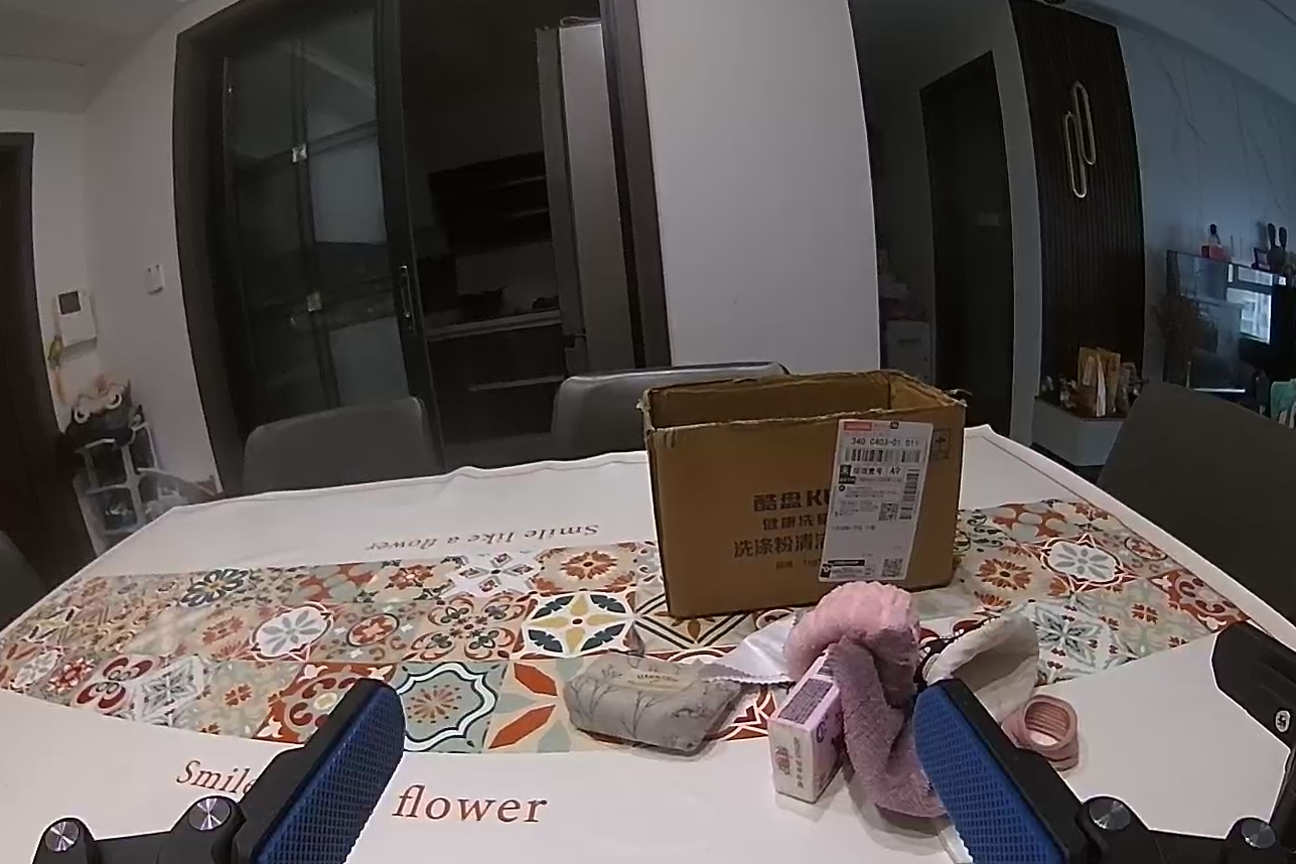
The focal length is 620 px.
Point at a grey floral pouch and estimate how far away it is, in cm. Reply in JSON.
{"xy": [646, 705], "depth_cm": 33.0}
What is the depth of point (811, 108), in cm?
135.1
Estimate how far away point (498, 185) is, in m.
3.28
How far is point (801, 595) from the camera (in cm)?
45.6
